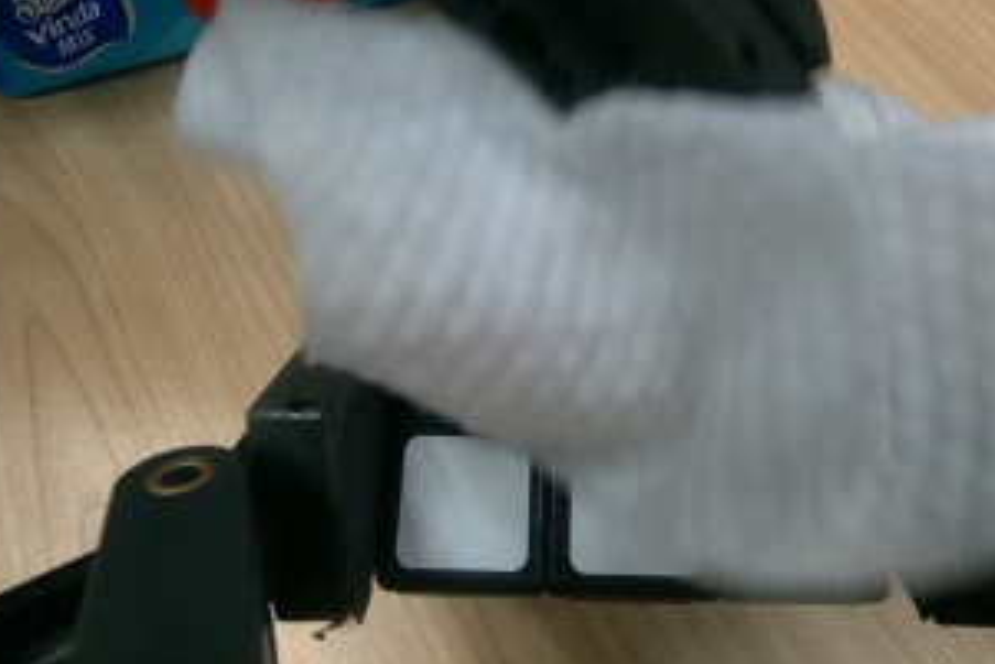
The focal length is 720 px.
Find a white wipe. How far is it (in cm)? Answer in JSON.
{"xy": [771, 358], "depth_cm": 7.4}
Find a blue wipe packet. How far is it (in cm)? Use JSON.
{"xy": [61, 11], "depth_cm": 18.0}
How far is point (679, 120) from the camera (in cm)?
6.7
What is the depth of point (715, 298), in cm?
7.4
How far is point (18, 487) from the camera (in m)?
0.156
